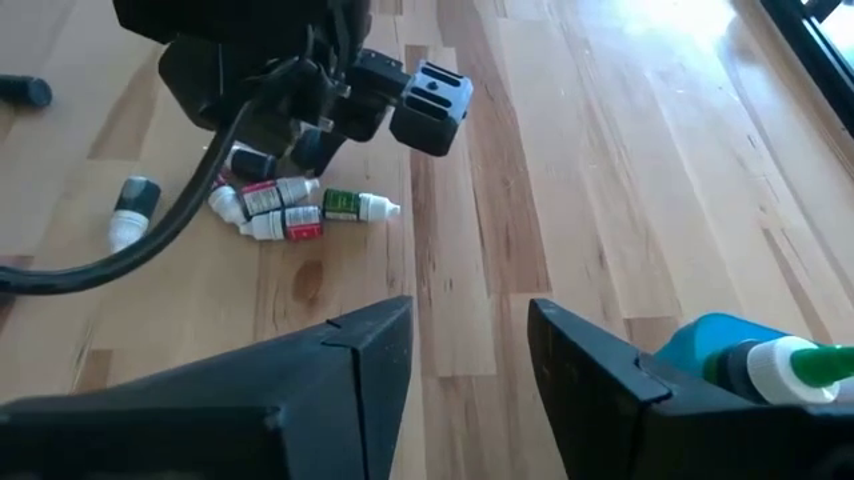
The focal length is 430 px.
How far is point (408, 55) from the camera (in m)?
0.37
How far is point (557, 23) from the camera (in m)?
0.42
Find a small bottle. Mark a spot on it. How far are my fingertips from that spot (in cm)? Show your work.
Where the fingertips would meet: at (477, 315), depth ≈ 10.9 cm
Small bottle: at (354, 207), depth ≈ 27.8 cm
Forward = object depth - fingertip depth = 27.8 - 10.9 = 16.9 cm
Right of the fingertips ≈ -6.3 cm
Down from the fingertips ≈ -4.0 cm
Distance = √(forward² + right² + down²) = √(16.9² + (-6.3)² + (-4.0)²) = 18.5 cm
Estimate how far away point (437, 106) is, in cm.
23.0
